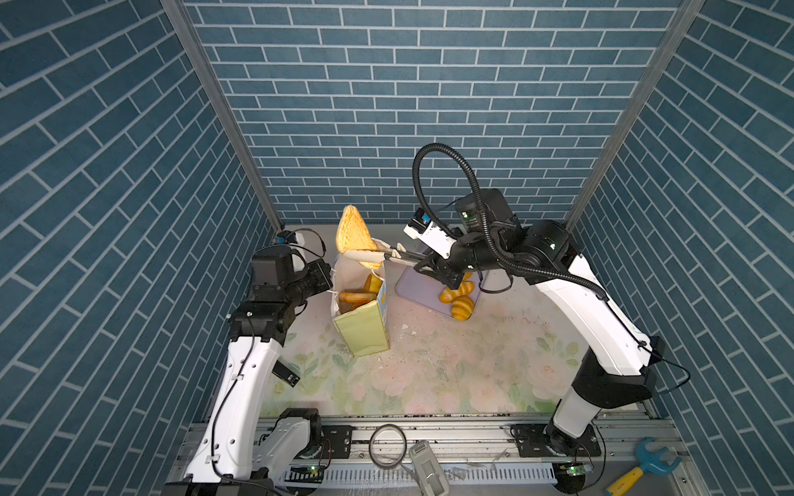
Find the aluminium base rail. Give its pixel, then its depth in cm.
(468, 451), 73.9 cm
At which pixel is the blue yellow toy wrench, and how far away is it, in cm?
(654, 461), 70.5 cm
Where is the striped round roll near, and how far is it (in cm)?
(462, 307), 95.1 cm
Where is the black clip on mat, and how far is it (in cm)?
(280, 370), 84.1 cm
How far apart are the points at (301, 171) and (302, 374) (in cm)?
68.3
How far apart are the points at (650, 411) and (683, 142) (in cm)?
72.0
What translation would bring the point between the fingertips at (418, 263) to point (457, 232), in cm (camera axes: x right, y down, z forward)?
7.1, -6.0, -5.8
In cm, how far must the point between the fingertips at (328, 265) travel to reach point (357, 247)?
13.4
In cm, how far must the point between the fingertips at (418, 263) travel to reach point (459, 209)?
20.0
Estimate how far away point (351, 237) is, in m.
0.640
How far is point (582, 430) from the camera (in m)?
0.612
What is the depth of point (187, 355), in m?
0.766
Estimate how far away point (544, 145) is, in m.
1.014
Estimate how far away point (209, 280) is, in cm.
86.0
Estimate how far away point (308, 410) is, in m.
0.682
